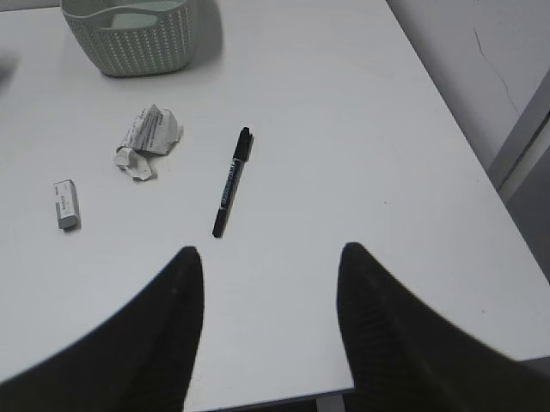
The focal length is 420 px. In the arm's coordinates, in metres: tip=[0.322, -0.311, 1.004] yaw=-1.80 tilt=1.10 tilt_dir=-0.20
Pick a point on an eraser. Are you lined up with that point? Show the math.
Eraser: pixel (65, 190)
Going straight down, the gripper lands: below the picture
Gap right in the picture ≈ -0.203 m
Gap up in the picture ≈ 0.199 m
Picture right, in the arm's axes = (cos(yaw), sin(yaw)) = (cos(-1.80), sin(-1.80)) = (-0.227, -0.974)
Picture up, in the arm's axes = (-sin(yaw), cos(yaw)) = (0.974, -0.227)
Move = gap right × picture right + gap up × picture up = -0.203 × (-0.227, -0.974) + 0.199 × (0.974, -0.227) = (0.240, 0.153) m
Goal = tip + move = (0.322, -0.311) + (0.240, 0.153) = (0.562, -0.158) m
Distance to move = √(0.240² + 0.153²) = 0.285 m
Lined up (within 0.02 m)? 0.285 ≥ 0.02, so no
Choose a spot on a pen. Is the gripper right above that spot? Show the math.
Pen: pixel (241, 154)
Going straight down, the gripper lands: below the picture
Gap right in the picture ≈ -0.037 m
Gap up in the picture ≈ 0.244 m
Picture right, in the arm's axes = (cos(yaw), sin(yaw)) = (cos(-1.80), sin(-1.80)) = (-0.227, -0.974)
Picture up, in the arm's axes = (-sin(yaw), cos(yaw)) = (0.974, -0.227)
Move = gap right × picture right + gap up × picture up = -0.037 × (-0.227, -0.974) + 0.244 × (0.974, -0.227) = (0.246, -0.019) m
Goal = tip + move = (0.322, -0.311) + (0.246, -0.019) = (0.568, -0.330) m
Distance to move = √(0.246² + (-0.019)²) = 0.247 m
Lined up (within 0.02 m)? 0.247 ≥ 0.02, so no
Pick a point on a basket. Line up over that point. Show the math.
Basket: pixel (131, 39)
Going straight down, the gripper lands: below the picture
Gap right in the picture ≈ -0.159 m
Gap up in the picture ≈ 0.372 m
Picture right, in the arm's axes = (cos(yaw), sin(yaw)) = (cos(-1.80), sin(-1.80)) = (-0.227, -0.974)
Picture up, in the arm's axes = (-sin(yaw), cos(yaw)) = (0.974, -0.227)
Move = gap right × picture right + gap up × picture up = -0.159 × (-0.227, -0.974) + 0.372 × (0.974, -0.227) = (0.398, 0.070) m
Goal = tip + move = (0.322, -0.311) + (0.398, 0.070) = (0.720, -0.241) m
Distance to move = √(0.398² + 0.070²) = 0.404 m
Lined up to begin with (within 0.02 m)? 0.404 ≥ 0.02, so no
